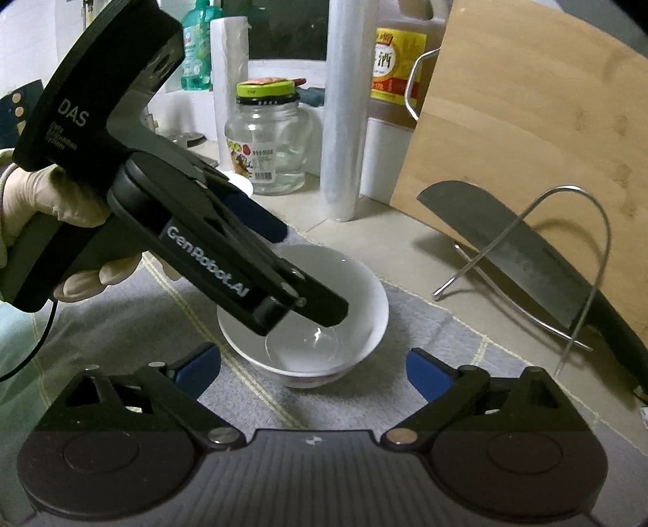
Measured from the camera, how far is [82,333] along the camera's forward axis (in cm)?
20.8

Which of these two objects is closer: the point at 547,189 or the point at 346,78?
the point at 547,189

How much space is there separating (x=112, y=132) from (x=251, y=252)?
7.8 centimetres

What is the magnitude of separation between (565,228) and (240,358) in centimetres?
27.4

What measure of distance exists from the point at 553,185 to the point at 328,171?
230 millimetres

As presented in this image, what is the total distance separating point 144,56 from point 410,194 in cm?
23.4

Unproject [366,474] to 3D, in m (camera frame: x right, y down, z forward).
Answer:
(0.009, 0.033, 0.042)

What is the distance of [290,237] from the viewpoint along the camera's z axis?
31.2 cm

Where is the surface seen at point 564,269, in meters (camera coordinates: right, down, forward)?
(0.193, -0.004, 0.172)

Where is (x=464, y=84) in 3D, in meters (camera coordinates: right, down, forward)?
(0.128, -0.162, 0.194)

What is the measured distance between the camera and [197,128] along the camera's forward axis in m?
0.594

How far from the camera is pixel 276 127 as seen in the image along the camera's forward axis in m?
0.327

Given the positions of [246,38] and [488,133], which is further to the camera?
[246,38]

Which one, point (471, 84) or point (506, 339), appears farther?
point (506, 339)

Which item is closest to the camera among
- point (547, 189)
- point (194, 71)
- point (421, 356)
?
point (421, 356)

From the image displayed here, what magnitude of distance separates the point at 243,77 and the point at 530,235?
40.8cm

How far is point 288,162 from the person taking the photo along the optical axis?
359mm

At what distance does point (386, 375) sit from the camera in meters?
0.205

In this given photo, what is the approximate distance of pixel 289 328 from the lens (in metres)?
0.232

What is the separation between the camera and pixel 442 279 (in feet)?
0.928

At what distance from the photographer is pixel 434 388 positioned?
10.6cm

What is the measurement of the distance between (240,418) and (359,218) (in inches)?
10.35

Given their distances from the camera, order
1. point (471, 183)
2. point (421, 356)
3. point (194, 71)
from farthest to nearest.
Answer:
point (194, 71) → point (471, 183) → point (421, 356)
